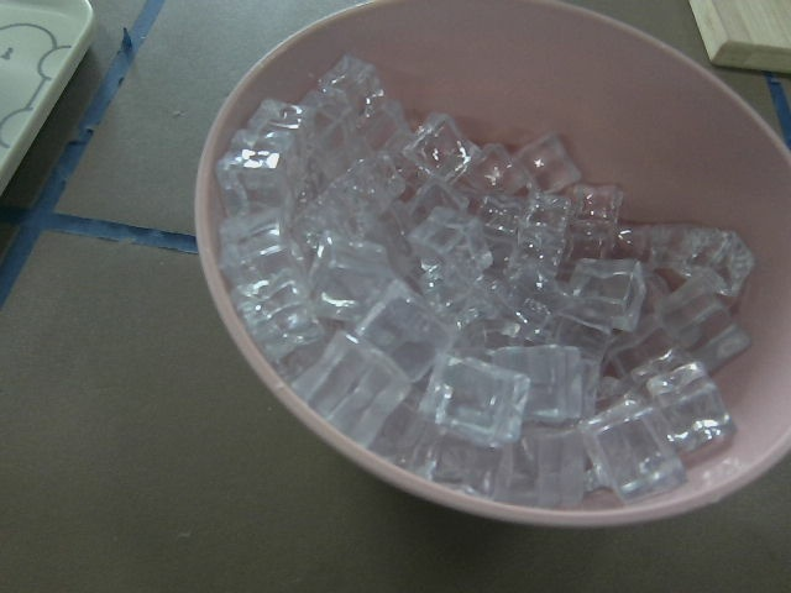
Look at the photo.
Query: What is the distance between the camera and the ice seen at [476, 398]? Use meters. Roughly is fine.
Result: Close to 0.17m.
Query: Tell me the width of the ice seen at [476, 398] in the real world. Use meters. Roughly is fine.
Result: Something like 0.03m.
